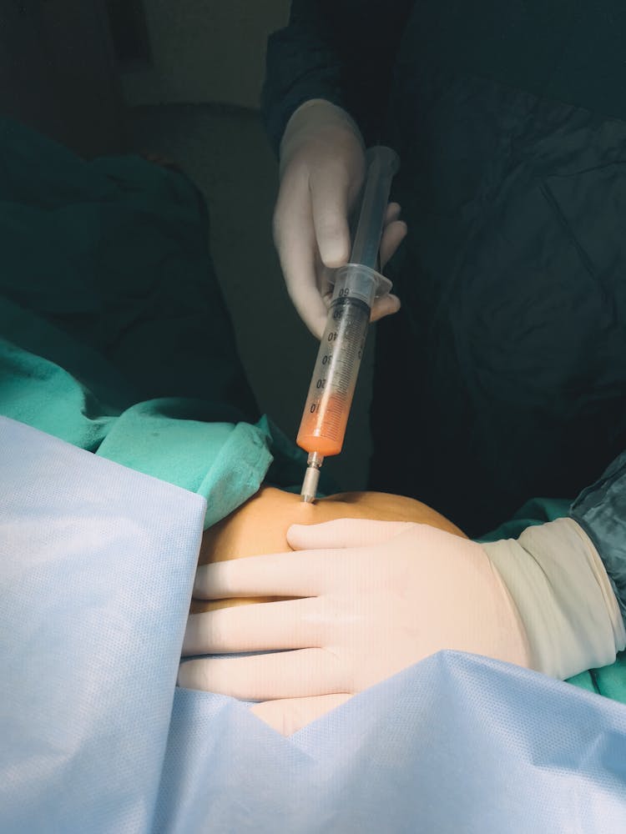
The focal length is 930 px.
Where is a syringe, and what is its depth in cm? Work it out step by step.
Location: (346, 324)
Edges: (309, 501), (386, 148)
Size in the image = √((386 − 309)² + (501 − 148)²) = 361 px
True size ≈ 23.2 cm
Distance from the camera = focal length × true size ÷ size in the image = 930 × 23.2 ÷ 361 = 59.8 cm
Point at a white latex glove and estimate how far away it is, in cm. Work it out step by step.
Location: (346, 612)
Edges: (184, 645), (502, 585)
Size in the image = √((502 − 184)² + (645 − 585)²) = 324 px
True size ≈ 17.0 cm
Distance from the camera = focal length × true size ÷ size in the image = 930 × 17.0 ÷ 324 = 48.8 cm
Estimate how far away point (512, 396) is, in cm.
65.0
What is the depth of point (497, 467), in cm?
69.3
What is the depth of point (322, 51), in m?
0.707
